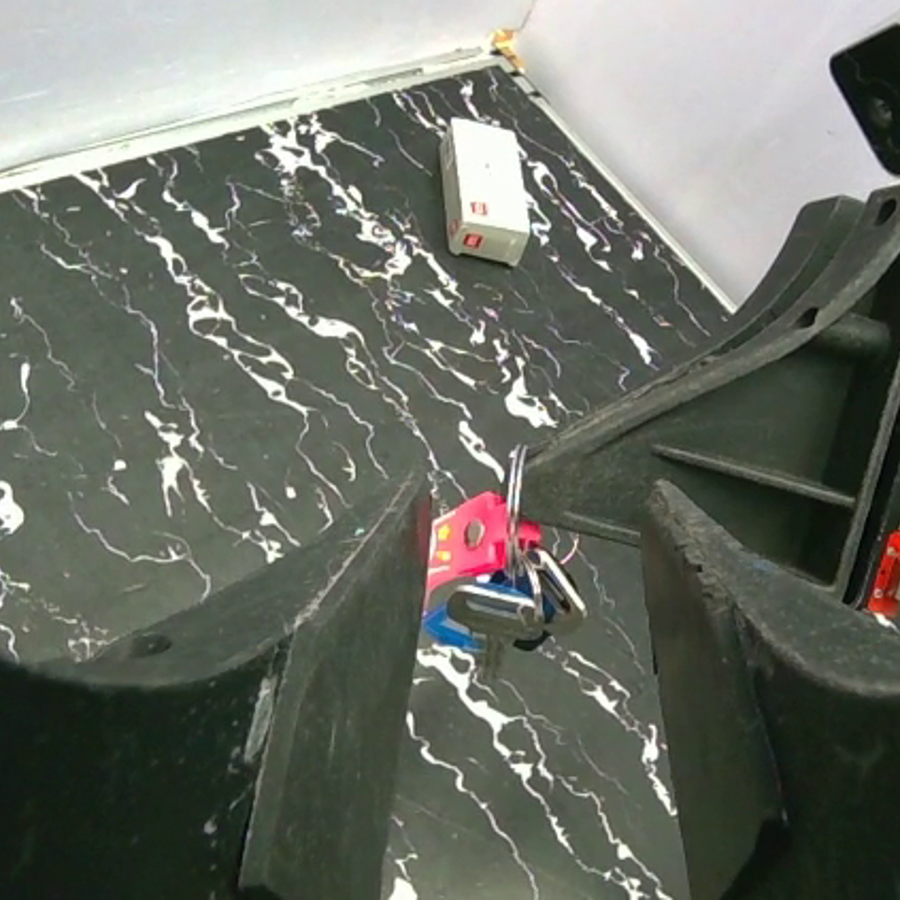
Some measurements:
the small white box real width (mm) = 59
